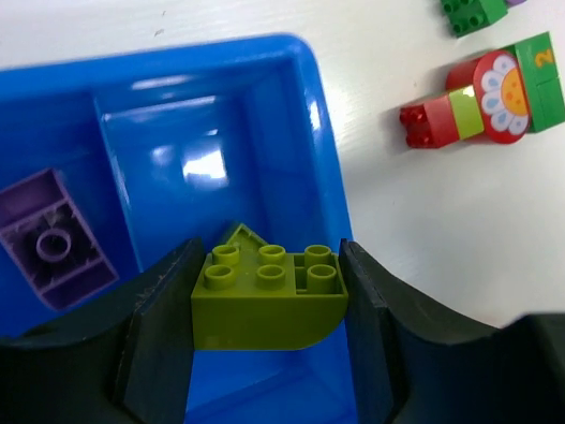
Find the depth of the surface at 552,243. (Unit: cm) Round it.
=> The surface at 552,243 sits about 36 cm away.
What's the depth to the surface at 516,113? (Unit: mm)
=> Roughly 279 mm.
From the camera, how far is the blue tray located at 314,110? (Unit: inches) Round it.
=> About 7 in.
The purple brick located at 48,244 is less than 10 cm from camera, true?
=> no
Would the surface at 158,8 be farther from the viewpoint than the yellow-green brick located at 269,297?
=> yes
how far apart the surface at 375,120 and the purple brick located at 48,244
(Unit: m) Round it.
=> About 0.21 m apart.
